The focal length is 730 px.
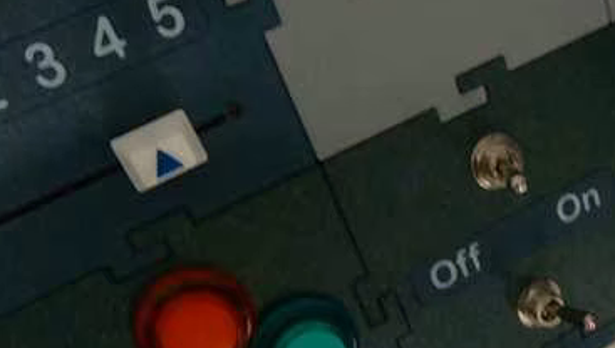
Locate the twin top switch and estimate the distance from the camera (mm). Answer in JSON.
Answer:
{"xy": [495, 164], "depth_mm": 212}

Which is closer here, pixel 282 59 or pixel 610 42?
pixel 282 59

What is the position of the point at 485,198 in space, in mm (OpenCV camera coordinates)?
(55, 7, 220)

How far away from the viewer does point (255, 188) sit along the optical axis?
20.1 cm

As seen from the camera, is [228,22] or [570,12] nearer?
[228,22]

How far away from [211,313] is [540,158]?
110 mm

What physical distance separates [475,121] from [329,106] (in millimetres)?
45

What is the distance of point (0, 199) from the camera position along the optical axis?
0.19m

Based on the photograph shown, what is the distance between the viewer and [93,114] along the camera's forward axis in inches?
7.38

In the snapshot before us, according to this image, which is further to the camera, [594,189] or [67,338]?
[594,189]

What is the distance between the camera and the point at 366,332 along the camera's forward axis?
219 mm

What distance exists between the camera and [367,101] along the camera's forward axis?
20.4 centimetres

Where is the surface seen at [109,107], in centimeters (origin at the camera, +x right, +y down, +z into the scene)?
(-4.7, -1.5, 18.8)

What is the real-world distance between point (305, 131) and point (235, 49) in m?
0.03

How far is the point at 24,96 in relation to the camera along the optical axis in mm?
183

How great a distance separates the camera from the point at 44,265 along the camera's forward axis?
0.19 m

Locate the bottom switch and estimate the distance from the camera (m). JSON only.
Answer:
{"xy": [540, 307], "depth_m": 0.228}

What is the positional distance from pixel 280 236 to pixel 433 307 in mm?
55

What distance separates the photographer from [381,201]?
212 millimetres
